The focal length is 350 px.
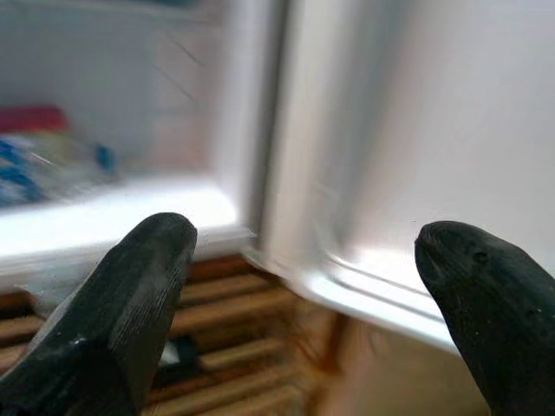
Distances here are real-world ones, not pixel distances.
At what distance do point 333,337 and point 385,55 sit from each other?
1.180 feet

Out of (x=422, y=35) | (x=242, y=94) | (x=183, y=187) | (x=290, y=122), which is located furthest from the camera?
(x=183, y=187)

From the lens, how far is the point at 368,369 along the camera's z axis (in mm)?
453

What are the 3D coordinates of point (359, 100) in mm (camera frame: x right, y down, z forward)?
(51, -64, 221)

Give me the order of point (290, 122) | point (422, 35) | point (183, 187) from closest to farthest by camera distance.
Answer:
point (422, 35) → point (290, 122) → point (183, 187)

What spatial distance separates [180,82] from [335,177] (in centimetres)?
30.3

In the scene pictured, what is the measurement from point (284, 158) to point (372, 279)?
0.376 feet

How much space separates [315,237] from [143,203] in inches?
8.58

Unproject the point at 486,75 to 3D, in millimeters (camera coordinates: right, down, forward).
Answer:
(120, -72, 201)

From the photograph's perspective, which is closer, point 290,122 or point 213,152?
point 290,122

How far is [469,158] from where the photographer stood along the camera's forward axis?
0.221m

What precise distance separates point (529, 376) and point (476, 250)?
0.025m

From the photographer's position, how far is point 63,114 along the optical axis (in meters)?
0.410

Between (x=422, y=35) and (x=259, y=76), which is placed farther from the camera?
(x=259, y=76)

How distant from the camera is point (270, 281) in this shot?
1.139 feet

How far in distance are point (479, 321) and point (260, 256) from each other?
0.275 m

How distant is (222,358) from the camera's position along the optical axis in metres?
0.458

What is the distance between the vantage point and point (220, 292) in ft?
1.075

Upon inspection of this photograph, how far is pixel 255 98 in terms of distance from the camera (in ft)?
1.002

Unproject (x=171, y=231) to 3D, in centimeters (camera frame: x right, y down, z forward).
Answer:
(-2.6, 0.8, 8.5)

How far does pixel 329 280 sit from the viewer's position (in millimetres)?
237

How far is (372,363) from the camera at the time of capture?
0.452m

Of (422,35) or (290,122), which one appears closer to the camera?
(422,35)
